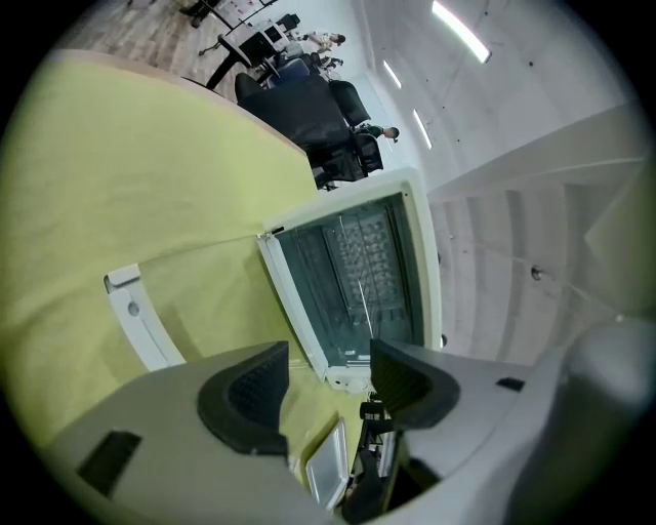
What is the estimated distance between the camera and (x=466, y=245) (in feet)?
11.44

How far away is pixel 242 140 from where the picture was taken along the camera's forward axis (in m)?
0.25

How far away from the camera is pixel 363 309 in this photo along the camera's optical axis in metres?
0.52

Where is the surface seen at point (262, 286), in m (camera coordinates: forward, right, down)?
(0.256, -0.116, 0.037)

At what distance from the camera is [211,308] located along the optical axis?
16.5 cm

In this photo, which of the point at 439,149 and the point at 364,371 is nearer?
the point at 364,371

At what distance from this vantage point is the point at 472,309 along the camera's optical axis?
3671 mm

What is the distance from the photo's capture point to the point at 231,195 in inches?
8.73

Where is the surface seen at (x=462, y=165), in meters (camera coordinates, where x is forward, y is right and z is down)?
(2.772, 3.298, -2.479)

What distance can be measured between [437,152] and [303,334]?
5328 millimetres

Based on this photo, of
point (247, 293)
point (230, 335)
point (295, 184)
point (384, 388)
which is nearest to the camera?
point (384, 388)

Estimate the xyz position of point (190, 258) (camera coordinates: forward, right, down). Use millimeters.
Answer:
(150, -168, -7)

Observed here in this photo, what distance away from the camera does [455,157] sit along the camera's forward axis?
2848mm

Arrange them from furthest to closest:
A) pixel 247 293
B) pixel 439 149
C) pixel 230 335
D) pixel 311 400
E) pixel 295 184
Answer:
pixel 439 149, pixel 295 184, pixel 311 400, pixel 247 293, pixel 230 335

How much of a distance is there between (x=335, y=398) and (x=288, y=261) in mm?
437

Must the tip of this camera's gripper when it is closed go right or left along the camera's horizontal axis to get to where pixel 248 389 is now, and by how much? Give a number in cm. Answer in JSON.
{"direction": "left", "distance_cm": 4.2}

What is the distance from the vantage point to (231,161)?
0.22m

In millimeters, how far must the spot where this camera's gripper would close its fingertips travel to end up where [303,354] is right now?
260

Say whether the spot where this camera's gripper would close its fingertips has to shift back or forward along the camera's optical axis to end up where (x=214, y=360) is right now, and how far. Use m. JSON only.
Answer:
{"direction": "back", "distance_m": 0.055}

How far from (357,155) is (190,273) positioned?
1.35 metres

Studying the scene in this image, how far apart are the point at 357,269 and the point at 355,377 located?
0.31 m

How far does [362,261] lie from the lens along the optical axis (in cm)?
48.6

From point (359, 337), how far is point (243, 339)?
301mm

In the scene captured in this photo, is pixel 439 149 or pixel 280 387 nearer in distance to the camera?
pixel 280 387

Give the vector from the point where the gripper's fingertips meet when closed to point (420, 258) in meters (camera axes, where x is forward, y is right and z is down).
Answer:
(0.088, 0.117, -0.062)

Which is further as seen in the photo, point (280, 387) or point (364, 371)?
point (364, 371)
